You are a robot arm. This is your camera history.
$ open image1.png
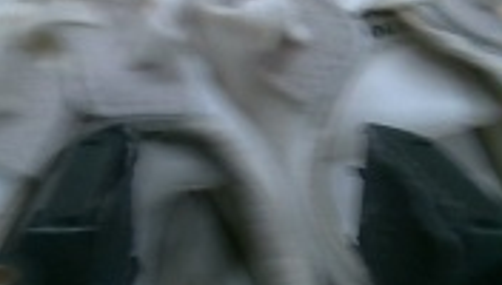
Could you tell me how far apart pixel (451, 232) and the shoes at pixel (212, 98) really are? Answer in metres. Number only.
0.043
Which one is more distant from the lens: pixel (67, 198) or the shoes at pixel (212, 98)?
shoes at pixel (212, 98)
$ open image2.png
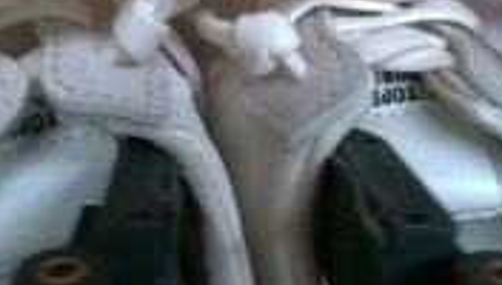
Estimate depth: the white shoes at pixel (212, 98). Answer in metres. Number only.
0.111
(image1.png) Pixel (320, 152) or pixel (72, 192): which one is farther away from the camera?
pixel (320, 152)
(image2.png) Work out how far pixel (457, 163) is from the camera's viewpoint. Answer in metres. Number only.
0.112
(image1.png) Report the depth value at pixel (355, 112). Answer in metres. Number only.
0.101
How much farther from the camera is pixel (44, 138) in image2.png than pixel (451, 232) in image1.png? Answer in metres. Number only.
0.021
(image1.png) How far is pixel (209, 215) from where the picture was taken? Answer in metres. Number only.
0.112
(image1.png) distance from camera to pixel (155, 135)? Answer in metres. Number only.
0.100
